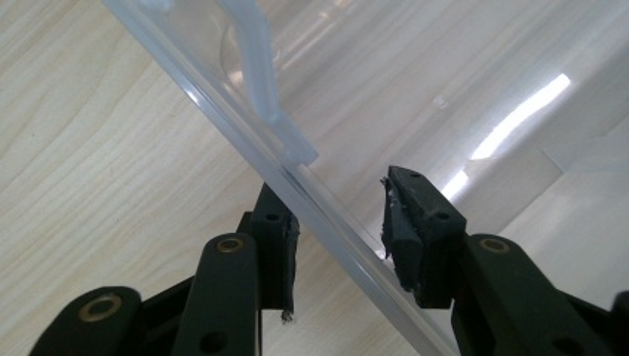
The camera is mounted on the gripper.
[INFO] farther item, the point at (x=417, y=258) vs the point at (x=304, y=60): The point at (x=304, y=60).
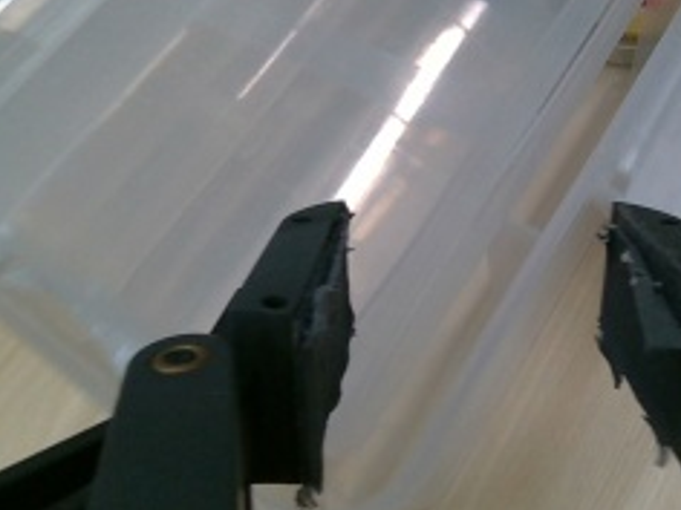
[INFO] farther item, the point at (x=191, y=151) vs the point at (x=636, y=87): The point at (x=191, y=151).
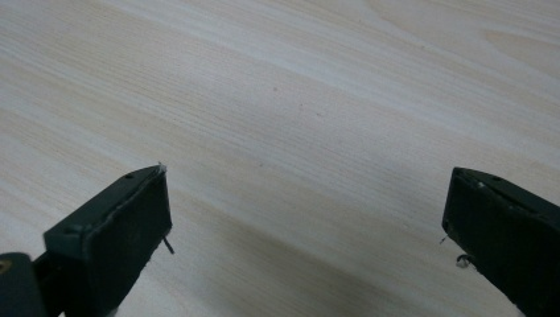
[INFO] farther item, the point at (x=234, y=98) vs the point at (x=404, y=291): The point at (x=234, y=98).
